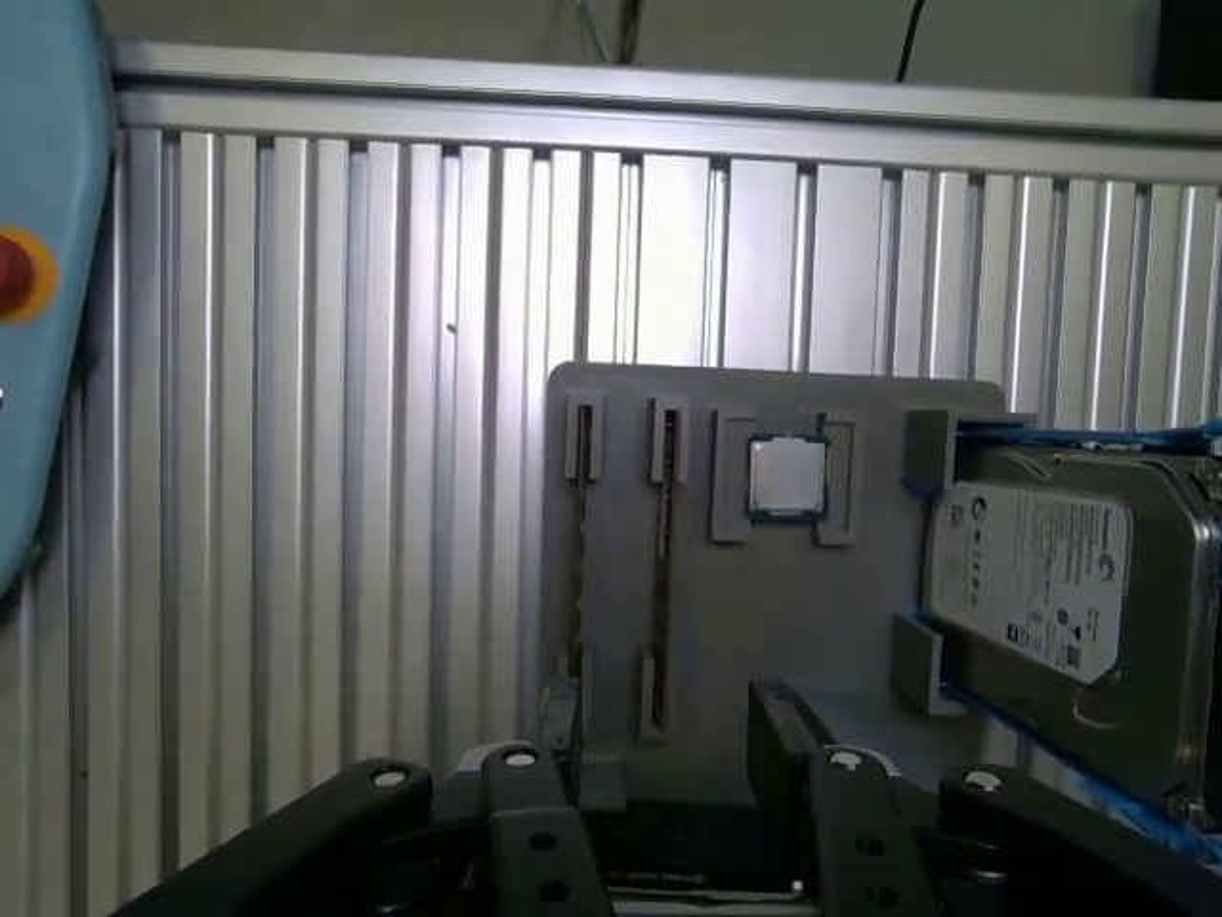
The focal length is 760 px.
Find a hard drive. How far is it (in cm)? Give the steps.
Pixel: (1075, 558)
Edge pixels: (1072, 447), (1072, 761)
Size in the image = 761 − 447 = 314 px
Physical size ≈ 10.1 cm
Distance = focal length × physical size / size in the image = 760 × 10.1 / 314 = 24.4 cm
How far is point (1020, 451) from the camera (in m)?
0.271
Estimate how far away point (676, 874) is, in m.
0.260
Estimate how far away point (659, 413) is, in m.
0.309
